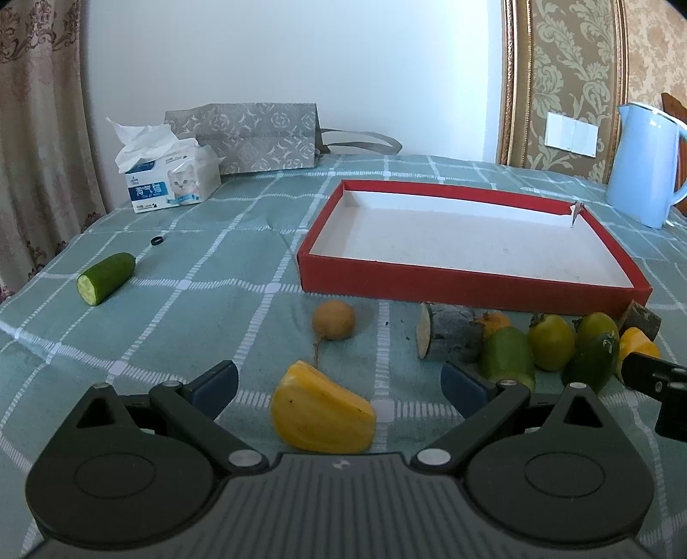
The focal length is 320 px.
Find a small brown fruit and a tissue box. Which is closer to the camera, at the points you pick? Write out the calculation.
Small brown fruit: at (333, 320), depth ≈ 20.1 cm
Tissue box: at (171, 183), depth ≈ 40.9 cm
Depths: 20.1 < 40.9
Answer: small brown fruit
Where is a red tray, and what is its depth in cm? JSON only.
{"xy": [463, 287], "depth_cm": 22.2}
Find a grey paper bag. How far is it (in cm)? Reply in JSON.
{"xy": [257, 136], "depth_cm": 50.6}
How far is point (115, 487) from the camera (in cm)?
4.1
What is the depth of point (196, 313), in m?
0.235
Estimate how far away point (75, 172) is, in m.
0.734
